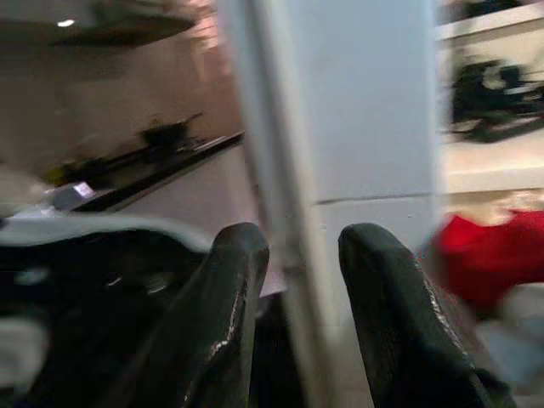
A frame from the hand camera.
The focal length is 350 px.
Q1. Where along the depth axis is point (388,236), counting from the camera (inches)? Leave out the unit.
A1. 3.4

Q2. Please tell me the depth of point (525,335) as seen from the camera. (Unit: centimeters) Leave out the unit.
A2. 24.2

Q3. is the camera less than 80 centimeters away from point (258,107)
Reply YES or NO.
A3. YES.

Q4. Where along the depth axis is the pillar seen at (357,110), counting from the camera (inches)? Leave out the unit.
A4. 12.9

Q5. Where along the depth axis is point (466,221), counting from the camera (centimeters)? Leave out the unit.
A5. 33.5

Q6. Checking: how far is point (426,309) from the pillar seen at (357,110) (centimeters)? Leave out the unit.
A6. 29.3

